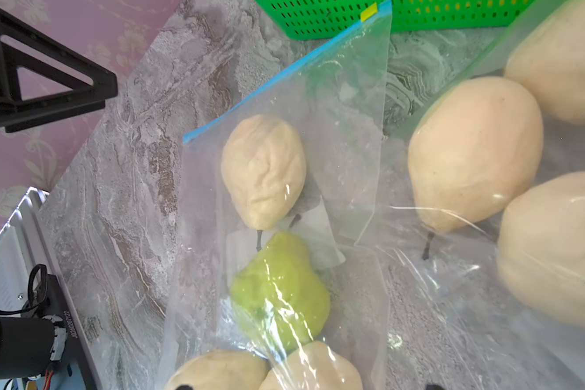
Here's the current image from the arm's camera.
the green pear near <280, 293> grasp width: 68 millimeters.
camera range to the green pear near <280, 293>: 204 millimeters.
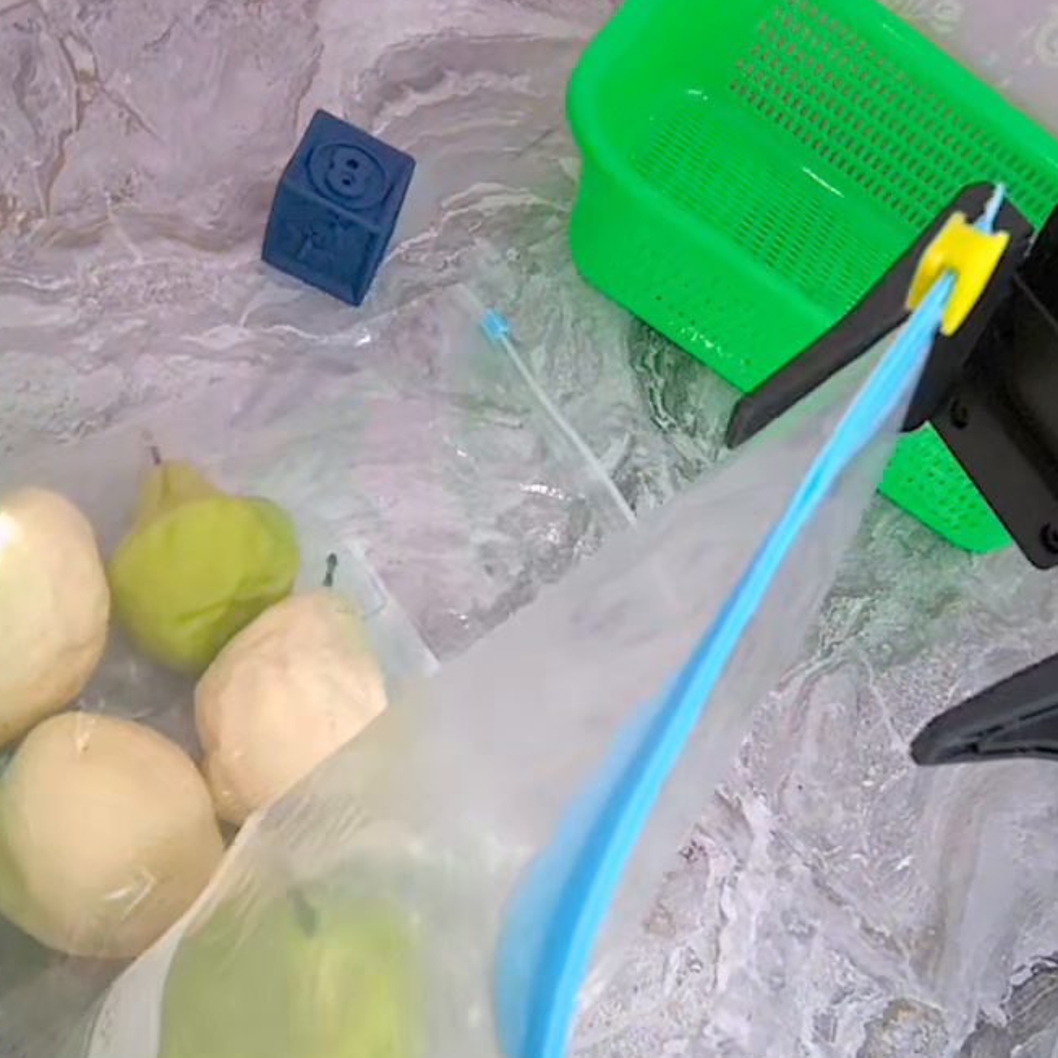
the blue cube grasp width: 56 millimeters.
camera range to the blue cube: 519 millimeters.
